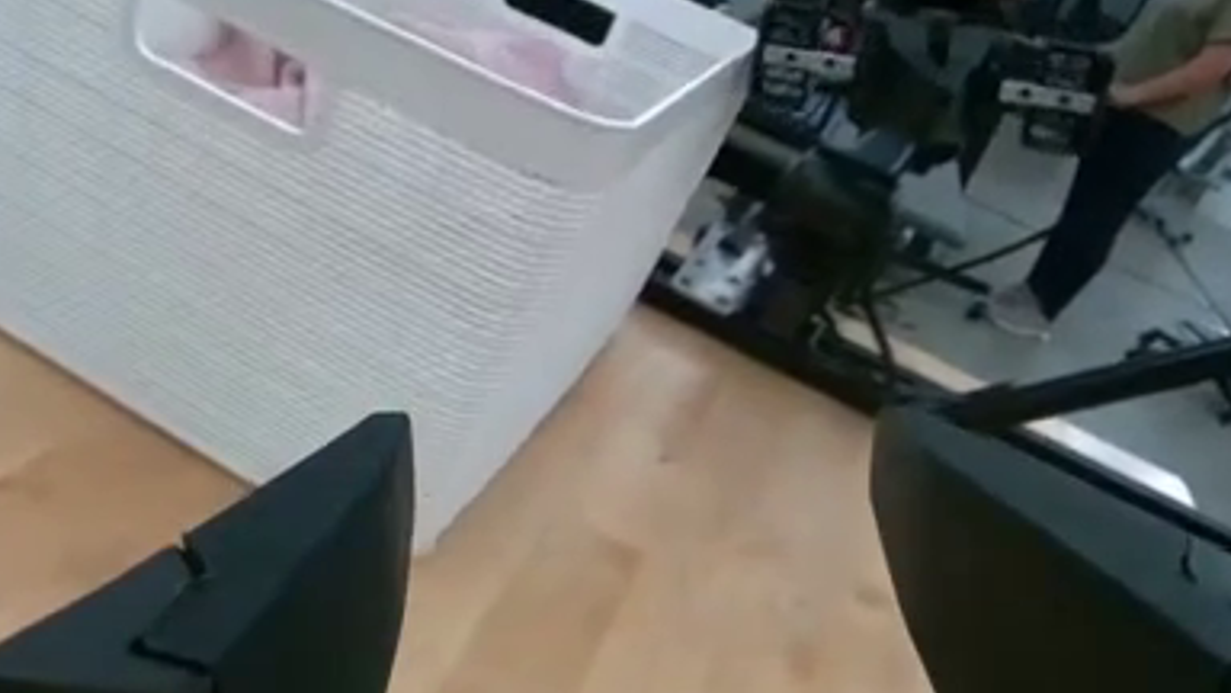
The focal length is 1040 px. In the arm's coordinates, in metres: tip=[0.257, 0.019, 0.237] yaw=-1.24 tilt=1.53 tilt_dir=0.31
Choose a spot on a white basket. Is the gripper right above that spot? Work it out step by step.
White basket: at (270, 274)
Spot straight below the gripper: below the image
Error right in the image ≈ -0.070 m
Error up in the image ≈ 0.274 m
Image right, in the arm's axes = (cos(yaw), sin(yaw)) = (cos(-1.24), sin(-1.24)) = (0.325, -0.946)
Image up, in the arm's axes = (-sin(yaw), cos(yaw)) = (0.946, 0.325)
Move = error right * image right + error up * image up = -0.070 * (0.325, -0.946) + 0.274 * (0.946, 0.325) = (0.236, 0.155) m
Goal = tip + move = (0.257, 0.019) + (0.236, 0.155) = (0.493, 0.174) m
Length of the move = sqrt(0.236^2 + 0.155^2) = 0.282 m
Lined up (within 0.02 m)? 0.282 >= 0.02, so no
